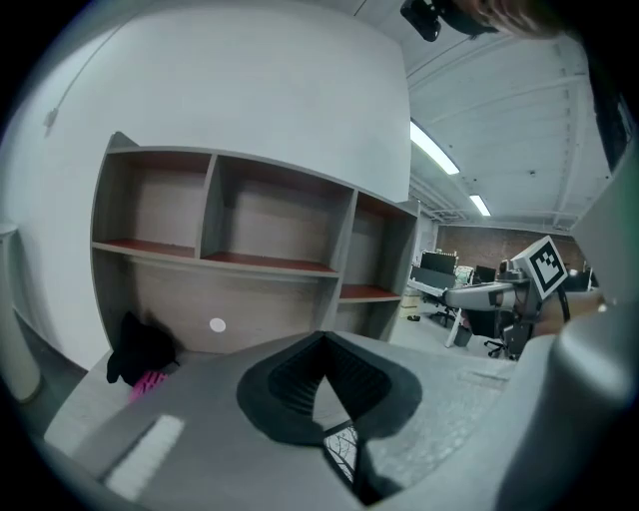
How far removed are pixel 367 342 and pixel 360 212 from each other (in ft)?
1.540

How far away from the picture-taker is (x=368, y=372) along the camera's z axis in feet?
0.197

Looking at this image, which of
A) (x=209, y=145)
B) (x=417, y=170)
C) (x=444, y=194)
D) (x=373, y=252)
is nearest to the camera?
(x=209, y=145)

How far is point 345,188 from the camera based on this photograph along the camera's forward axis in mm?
329

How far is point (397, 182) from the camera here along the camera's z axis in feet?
1.739

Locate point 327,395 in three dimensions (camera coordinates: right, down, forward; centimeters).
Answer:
(2.0, 38.1, 32.3)

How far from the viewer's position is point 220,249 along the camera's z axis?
0.353 metres

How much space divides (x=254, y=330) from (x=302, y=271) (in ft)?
0.930

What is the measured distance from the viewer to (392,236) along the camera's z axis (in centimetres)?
51.4

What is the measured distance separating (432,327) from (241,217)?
10.109 feet

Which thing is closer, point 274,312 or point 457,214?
point 274,312

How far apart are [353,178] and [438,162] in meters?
1.942

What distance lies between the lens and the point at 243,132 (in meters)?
0.315

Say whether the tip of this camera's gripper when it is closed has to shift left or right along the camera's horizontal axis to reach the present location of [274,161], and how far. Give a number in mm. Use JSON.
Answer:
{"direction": "left", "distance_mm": 99}

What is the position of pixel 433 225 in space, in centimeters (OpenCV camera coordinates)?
(381.8, -107.0, 432.5)

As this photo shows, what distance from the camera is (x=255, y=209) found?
14.70 inches

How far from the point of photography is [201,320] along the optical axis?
35.5 cm

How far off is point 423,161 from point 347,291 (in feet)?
9.626

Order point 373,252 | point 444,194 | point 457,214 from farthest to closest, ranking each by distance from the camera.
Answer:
point 457,214, point 444,194, point 373,252

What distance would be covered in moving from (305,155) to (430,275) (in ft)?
8.207

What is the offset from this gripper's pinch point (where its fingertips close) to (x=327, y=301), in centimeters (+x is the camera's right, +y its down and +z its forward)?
(1.1, 6.6, 27.4)

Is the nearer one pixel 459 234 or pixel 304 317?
pixel 304 317

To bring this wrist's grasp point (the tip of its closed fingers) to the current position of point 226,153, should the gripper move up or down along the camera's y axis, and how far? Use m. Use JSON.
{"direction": "up", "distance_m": 0.247}

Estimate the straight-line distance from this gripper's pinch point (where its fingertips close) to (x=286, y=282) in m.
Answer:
0.343

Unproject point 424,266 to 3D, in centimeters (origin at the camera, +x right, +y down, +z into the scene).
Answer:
(173.4, 17.3, 221.2)

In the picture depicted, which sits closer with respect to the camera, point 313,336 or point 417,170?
point 313,336

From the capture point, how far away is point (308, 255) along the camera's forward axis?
17.63 inches
